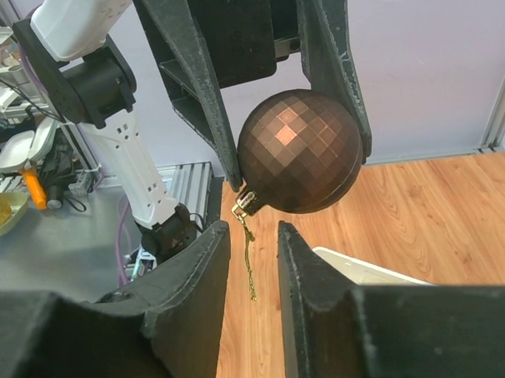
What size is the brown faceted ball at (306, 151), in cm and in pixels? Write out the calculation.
Real size ≈ 4.5 cm
Opposite edges: (238, 151), (362, 151)
Size in pixels = 362 − 238 = 124 px
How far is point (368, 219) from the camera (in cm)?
74.3
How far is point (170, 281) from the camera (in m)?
0.084
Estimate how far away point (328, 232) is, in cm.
72.8
